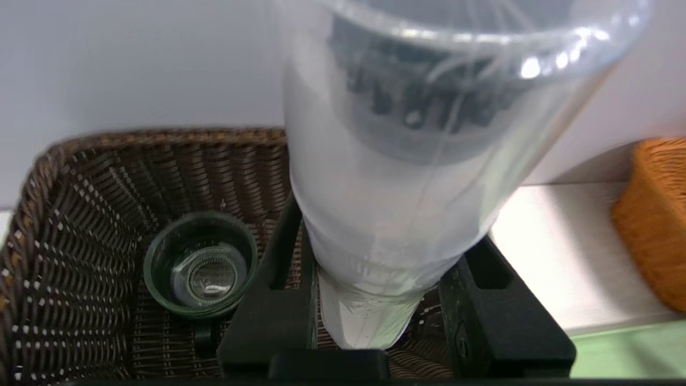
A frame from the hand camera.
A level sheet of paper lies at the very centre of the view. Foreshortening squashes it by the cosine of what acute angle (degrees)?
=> 34°
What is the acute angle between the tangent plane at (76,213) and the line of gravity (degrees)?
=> 13°
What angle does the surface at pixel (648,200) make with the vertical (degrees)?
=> 17°
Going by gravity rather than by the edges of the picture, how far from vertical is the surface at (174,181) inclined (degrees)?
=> 7°
